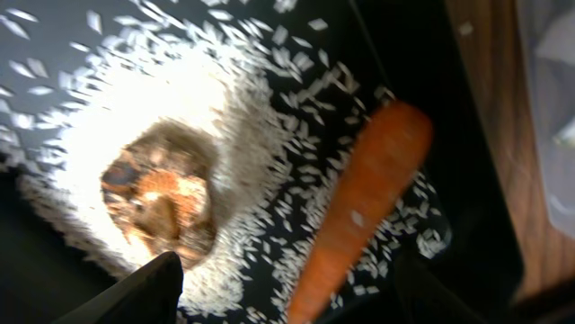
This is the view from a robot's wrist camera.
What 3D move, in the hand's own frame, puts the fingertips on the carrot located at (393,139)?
4.3 centimetres right, 2.9 centimetres up and 3.9 centimetres forward
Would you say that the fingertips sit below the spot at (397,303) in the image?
Nope
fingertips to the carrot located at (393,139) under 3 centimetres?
Nope
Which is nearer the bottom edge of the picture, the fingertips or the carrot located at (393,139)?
The fingertips
